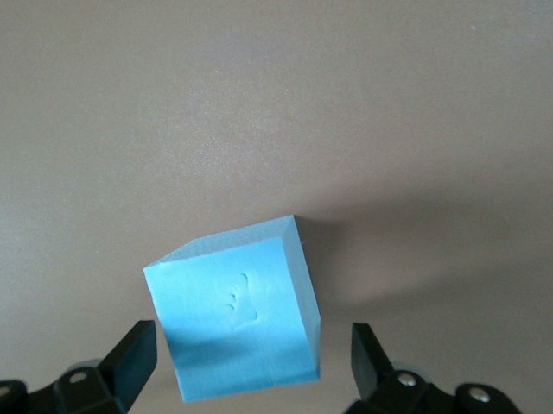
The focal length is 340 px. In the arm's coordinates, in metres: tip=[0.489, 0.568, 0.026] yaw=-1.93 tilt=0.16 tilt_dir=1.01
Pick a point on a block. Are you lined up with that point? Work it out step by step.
Block: pixel (238, 308)
Going straight down, the gripper lands at: (256, 329)
Error right in the picture ≈ 0.003 m
Error up in the picture ≈ 0.027 m
Picture right, in the arm's axes = (cos(yaw), sin(yaw)) = (cos(-1.93), sin(-1.93)) = (-0.352, -0.936)
Picture up, in the arm's axes = (-sin(yaw), cos(yaw)) = (0.936, -0.352)
Move = error right · picture right + error up · picture up = 0.003 · (-0.352, -0.936) + 0.027 · (0.936, -0.352) = (0.024, -0.012) m
New position = tip + move = (0.489, 0.568) + (0.024, -0.012) = (0.513, 0.556) m
Length of the move = √(0.024² + (-0.012)²) = 0.027 m
Lined up (within 0.02 m)? 0.027 ≥ 0.02, so no
